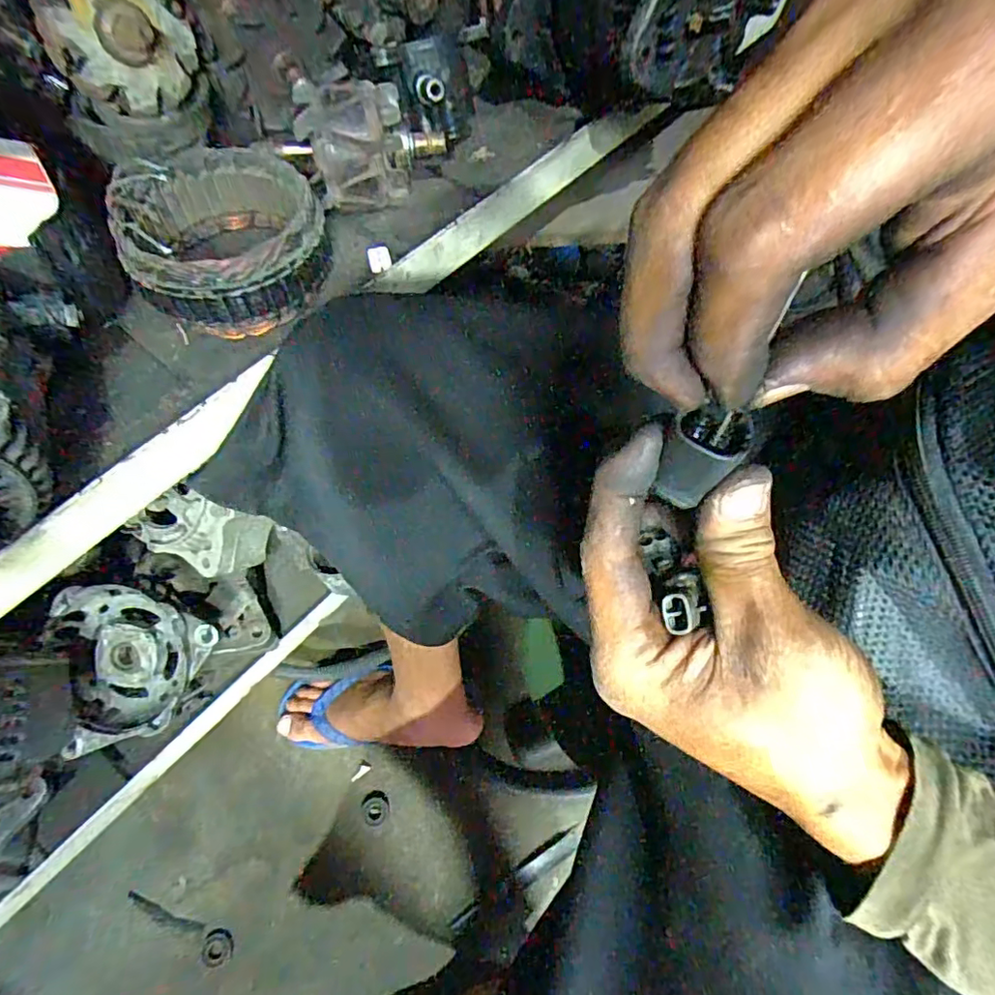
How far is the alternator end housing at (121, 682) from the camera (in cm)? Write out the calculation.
Edge pixels: (79, 585), (79, 758)
True span ≈ 15.7 cm
Apparent span = 758 − 585 = 173 px
Focal length ≈ 580 px
Depth = focal length × true span / apparent span = 580 × 15.7 / 173 = 52.6 cm
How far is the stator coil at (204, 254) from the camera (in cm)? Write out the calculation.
Edge pixels: (113, 242), (330, 242)
True span ≈ 14.7 cm
Apparent span = 330 − 113 = 217 px
Depth = focal length × true span / apparent span = 580 × 14.7 / 217 = 39.3 cm
